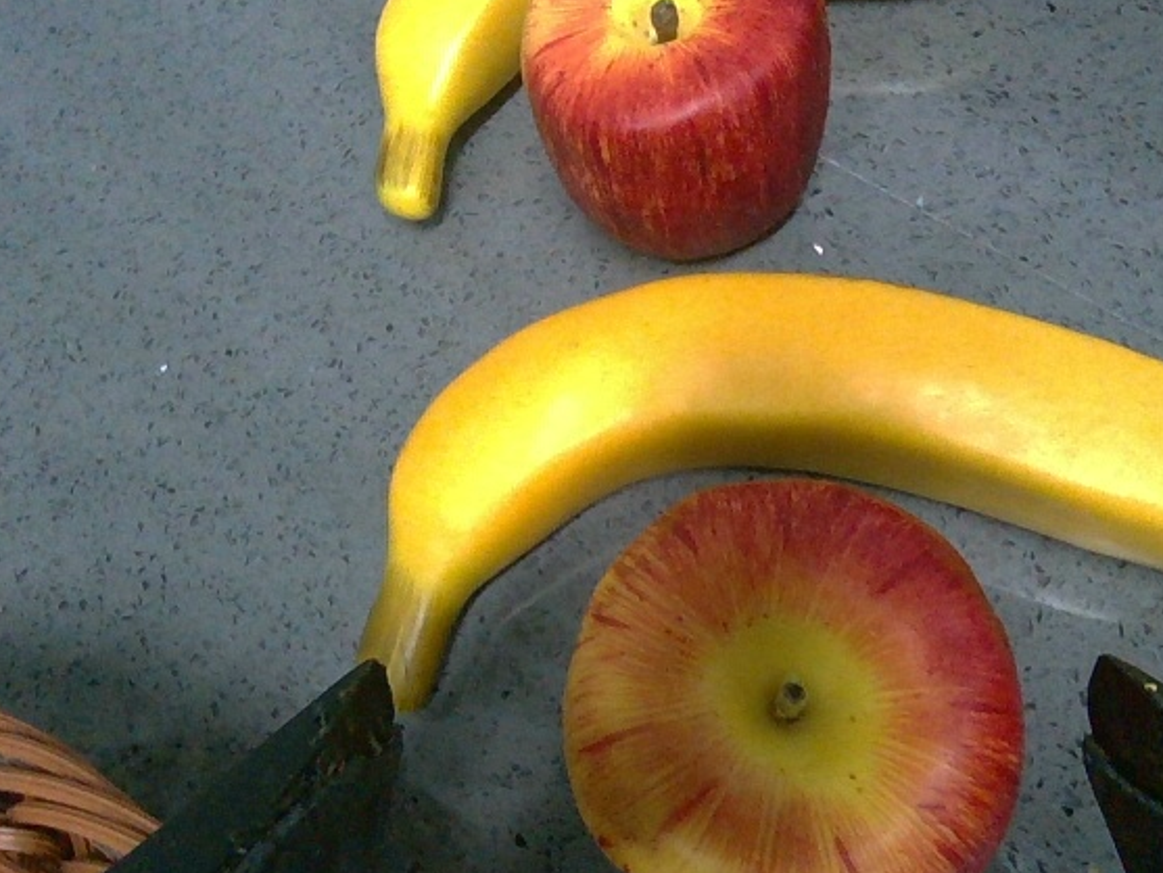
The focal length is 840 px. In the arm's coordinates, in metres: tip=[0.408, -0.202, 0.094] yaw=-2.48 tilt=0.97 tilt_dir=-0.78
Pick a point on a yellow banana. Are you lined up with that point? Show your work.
Yellow banana: at (1036, 425)
Going straight down, the gripper lands at: (728, 686)
Gap right in the image ≈ 0.055 m
Gap up in the image ≈ 0.051 m
Image right, in the arm's axes = (cos(yaw), sin(yaw)) = (cos(-2.48), sin(-2.48)) = (-0.789, -0.614)
Image up, in the arm's axes = (-sin(yaw), cos(yaw)) = (0.614, -0.789)
Move = gap right · image right + gap up · image up = 0.055 · (-0.789, -0.614) + 0.051 · (0.614, -0.789) = (-0.012, -0.074) m
New position = tip + move = (0.408, -0.202) + (-0.012, -0.074) = (0.396, -0.276) m
Length of the move = √((-0.012)² + (-0.074)²) = 0.075 m
Lined up (within 0.02 m)? 0.075 ≥ 0.02, so no
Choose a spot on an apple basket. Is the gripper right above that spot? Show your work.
Apple basket: at (57, 826)
Going straight down, the gripper lands at: (728, 686)
Gap right in the image ≈ -0.092 m
Gap up in the image ≈ -0.019 m
Image right, in the arm's axes = (cos(yaw), sin(yaw)) = (cos(-2.48), sin(-2.48)) = (-0.789, -0.614)
Image up, in the arm's axes = (-sin(yaw), cos(yaw)) = (0.614, -0.789)
Move = gap right · image right + gap up · image up = -0.092 · (-0.789, -0.614) + (-0.019) · (0.614, -0.789) = (0.061, 0.071) m
New position = tip + move = (0.408, -0.202) + (0.061, 0.071) = (0.469, -0.131) m
Length of the move = √(0.061² + 0.071²) = 0.094 m
Lined up (within 0.02 m)? 0.094 ≥ 0.02, so no
